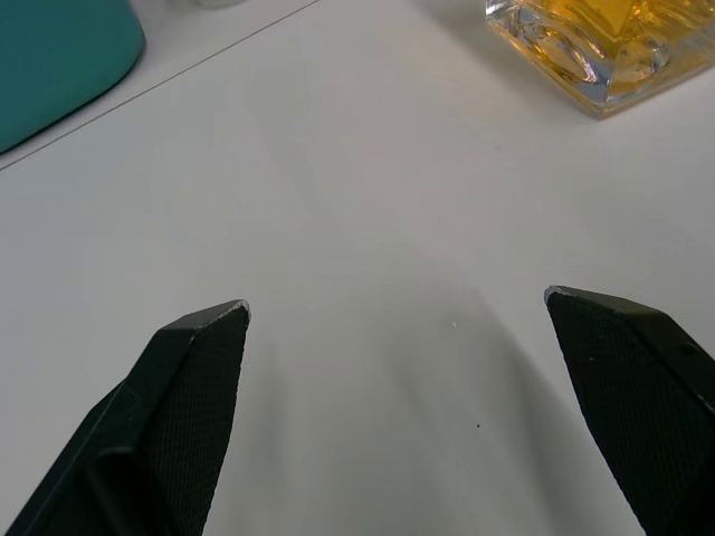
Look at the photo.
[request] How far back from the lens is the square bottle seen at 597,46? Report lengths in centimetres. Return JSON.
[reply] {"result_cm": 17.9}
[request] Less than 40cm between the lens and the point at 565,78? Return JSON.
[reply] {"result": true}
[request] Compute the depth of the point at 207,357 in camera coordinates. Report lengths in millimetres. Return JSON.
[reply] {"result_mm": 75}
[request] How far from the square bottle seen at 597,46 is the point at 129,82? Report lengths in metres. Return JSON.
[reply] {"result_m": 0.266}
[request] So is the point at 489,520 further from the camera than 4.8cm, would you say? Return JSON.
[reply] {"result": true}
